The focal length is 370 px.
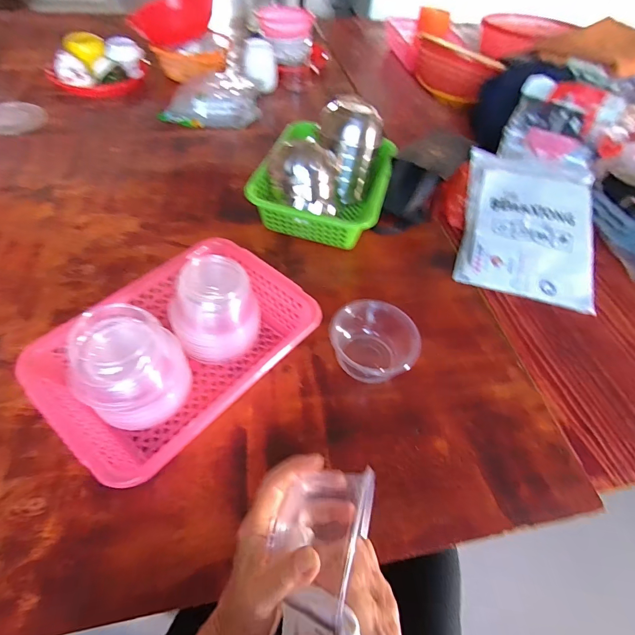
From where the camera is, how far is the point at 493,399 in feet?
1.688

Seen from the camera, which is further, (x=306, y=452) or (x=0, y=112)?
(x=0, y=112)

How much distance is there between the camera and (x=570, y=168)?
2.432 feet

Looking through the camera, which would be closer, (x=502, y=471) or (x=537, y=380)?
(x=502, y=471)

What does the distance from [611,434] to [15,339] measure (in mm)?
818

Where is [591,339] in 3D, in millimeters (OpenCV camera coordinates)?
(412, 34, 572)

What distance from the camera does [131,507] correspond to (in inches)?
15.38

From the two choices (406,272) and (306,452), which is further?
(406,272)

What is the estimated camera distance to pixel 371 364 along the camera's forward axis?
1.753 ft

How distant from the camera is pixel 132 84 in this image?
101.9cm

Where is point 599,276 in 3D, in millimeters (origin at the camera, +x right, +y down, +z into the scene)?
(488, -71, 661)

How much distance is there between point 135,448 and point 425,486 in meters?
0.340

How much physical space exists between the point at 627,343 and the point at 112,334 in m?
0.734

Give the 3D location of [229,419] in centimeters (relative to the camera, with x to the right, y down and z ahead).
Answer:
(-11.0, 12.7, 45.6)

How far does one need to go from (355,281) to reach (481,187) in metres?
0.317

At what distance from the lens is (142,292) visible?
1.618 ft

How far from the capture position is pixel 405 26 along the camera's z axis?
1.339 metres

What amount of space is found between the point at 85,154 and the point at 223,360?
0.615 meters

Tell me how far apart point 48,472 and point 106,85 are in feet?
3.368

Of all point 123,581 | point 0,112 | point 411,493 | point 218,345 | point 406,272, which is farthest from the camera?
point 0,112

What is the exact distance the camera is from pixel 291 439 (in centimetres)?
45.2

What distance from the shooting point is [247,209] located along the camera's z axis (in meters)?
0.705

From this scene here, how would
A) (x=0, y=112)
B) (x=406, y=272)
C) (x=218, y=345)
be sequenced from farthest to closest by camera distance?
1. (x=0, y=112)
2. (x=406, y=272)
3. (x=218, y=345)
